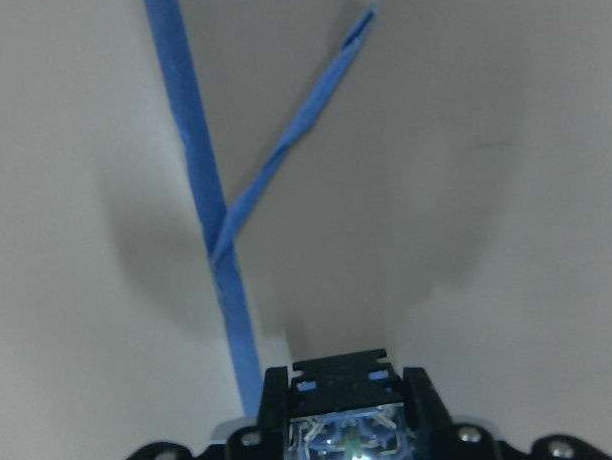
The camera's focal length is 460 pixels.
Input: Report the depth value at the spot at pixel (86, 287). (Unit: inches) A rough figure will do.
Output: ~7 in
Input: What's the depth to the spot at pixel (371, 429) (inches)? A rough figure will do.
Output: ~5 in
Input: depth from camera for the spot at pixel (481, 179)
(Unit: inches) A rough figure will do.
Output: ~7 in
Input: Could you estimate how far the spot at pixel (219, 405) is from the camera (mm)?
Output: ~201 mm
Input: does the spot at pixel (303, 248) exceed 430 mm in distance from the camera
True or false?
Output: False
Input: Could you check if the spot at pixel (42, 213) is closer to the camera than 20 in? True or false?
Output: True
